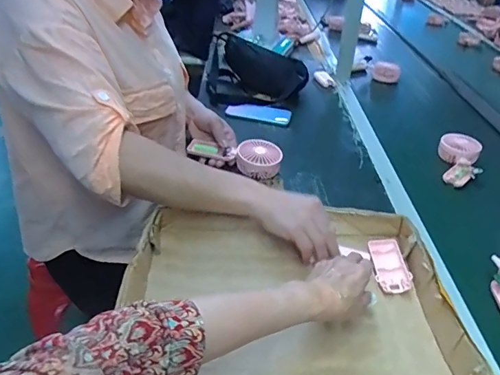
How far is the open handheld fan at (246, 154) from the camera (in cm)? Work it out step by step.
Edges: (191, 139), (278, 172)
Physical size: about 18.6 cm
Size in pixels = sqrt((278 - 191)^2 + (172 - 139)^2) = 93 px
Focal length: about 420 px
Depth = focal length * physical size / size in pixels = 420 * 18.6 / 93 = 84.0 cm
